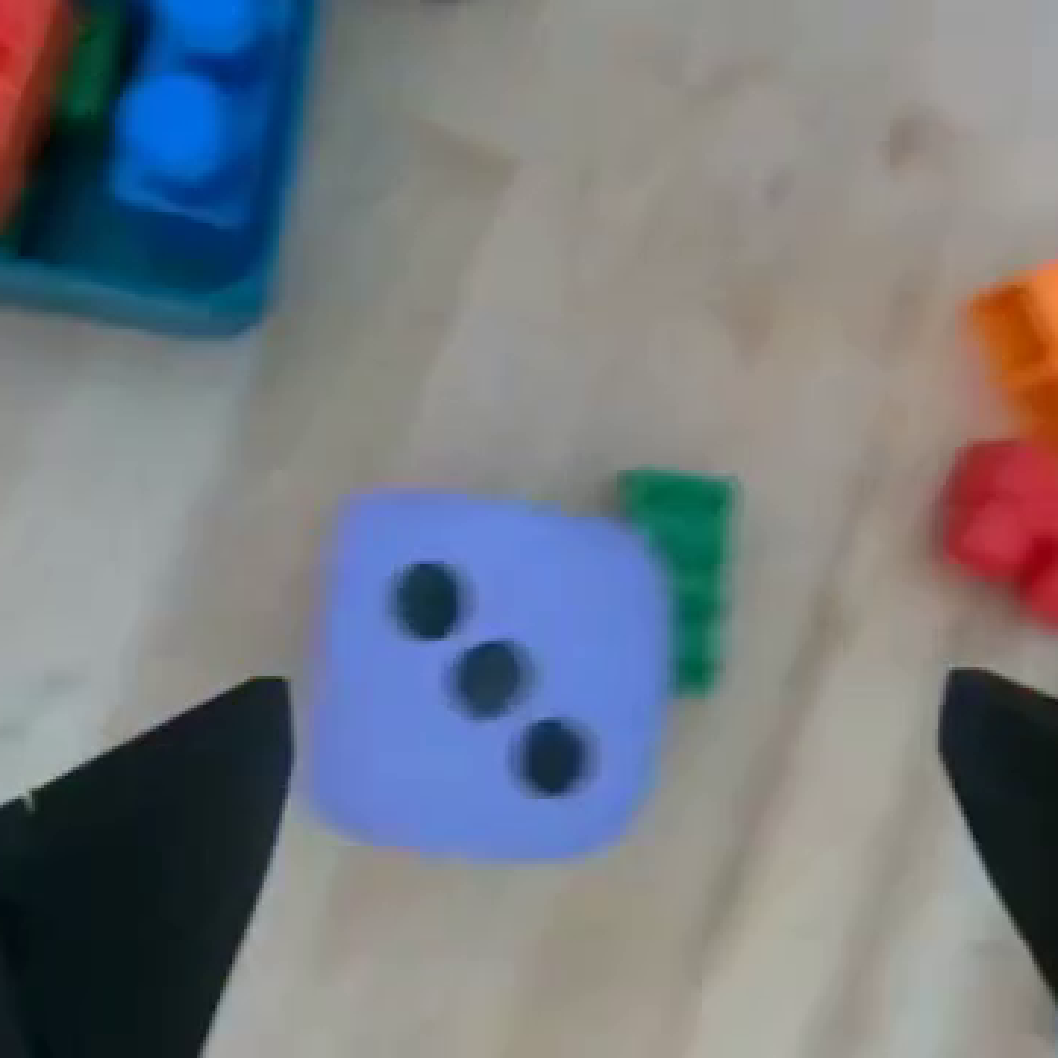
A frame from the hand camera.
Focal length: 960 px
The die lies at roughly 20.3 centimetres from the camera.
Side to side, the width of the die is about 7.7 centimetres.
